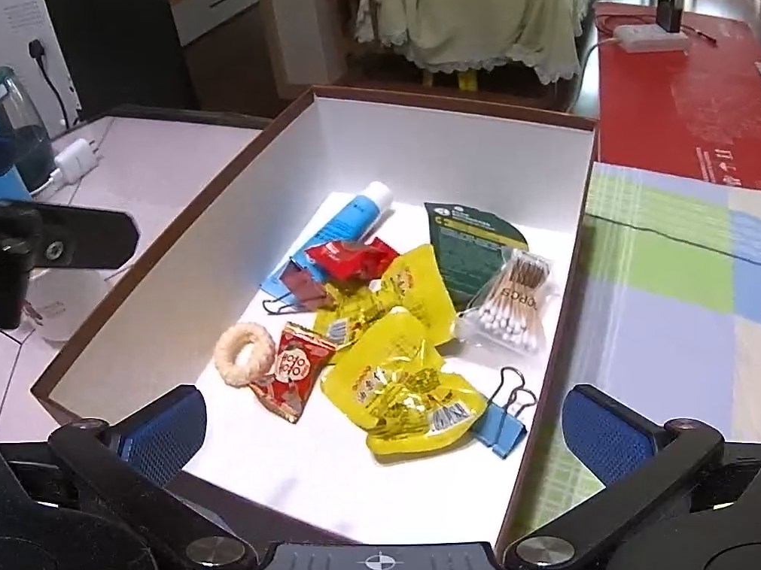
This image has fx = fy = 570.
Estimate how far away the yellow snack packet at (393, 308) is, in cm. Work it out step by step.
Physical size ≈ 10.0 cm
Opposite edges: (322, 335), (446, 289)
Size in the image = sqrt((446 - 322)^2 + (335 - 289)^2) = 132 px
Distance from the camera = focal length * physical size / size in the image = 570 * 10.0 / 132 = 43.2 cm
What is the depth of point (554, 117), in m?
0.408
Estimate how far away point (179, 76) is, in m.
1.109
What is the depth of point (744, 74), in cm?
88.5
